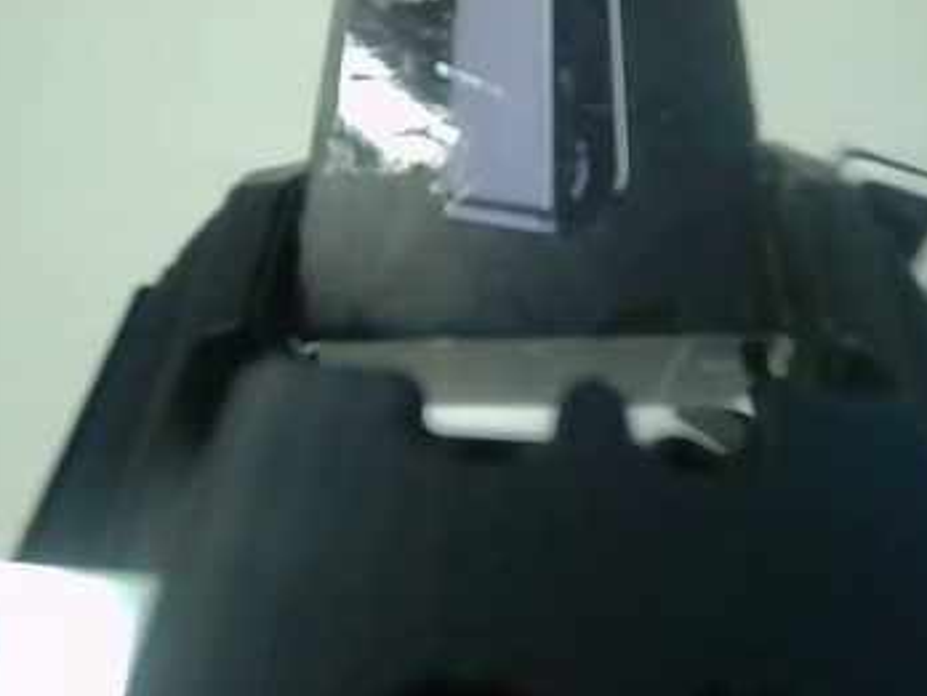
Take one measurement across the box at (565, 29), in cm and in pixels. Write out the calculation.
Real span ≈ 5.2 cm
Edge pixels: (335, 36), (739, 25)
Span in pixels = √((739 − 335)² + (36 − 25)²) = 404 px
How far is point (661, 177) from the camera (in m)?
0.092
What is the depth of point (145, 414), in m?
0.069
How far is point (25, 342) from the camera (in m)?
0.276
